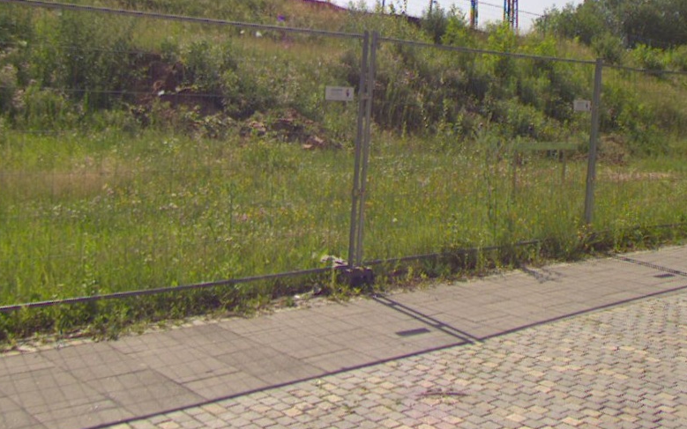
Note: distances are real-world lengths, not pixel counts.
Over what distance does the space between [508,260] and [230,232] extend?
275cm

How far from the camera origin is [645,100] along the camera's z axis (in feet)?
106

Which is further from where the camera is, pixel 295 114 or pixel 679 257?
pixel 295 114

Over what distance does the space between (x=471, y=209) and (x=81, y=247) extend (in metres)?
4.32

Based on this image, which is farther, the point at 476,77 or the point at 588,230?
the point at 476,77

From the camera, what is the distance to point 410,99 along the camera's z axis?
22.4 m

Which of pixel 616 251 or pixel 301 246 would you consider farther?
pixel 616 251

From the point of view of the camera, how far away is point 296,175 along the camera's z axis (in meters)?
11.4

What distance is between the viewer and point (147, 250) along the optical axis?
6.50m

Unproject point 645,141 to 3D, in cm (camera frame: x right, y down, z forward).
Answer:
(955, -225, 2809)

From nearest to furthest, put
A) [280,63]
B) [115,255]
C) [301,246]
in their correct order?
[115,255], [301,246], [280,63]

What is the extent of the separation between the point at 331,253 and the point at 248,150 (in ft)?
22.2

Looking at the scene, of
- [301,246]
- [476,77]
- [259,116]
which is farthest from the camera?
[476,77]

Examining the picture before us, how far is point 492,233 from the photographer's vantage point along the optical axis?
28.2 feet

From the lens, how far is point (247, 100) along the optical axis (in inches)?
730

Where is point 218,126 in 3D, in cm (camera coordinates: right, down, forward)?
(-247, -167, 1707)

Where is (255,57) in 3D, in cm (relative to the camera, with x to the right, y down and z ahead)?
(-207, -353, 2018)

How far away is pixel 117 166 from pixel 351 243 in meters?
4.10

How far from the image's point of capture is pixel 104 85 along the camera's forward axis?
16.5 metres

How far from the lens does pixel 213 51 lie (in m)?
19.3

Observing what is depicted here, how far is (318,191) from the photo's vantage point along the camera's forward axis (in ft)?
37.1

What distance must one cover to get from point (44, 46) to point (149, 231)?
9489 millimetres

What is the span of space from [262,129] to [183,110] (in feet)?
7.22
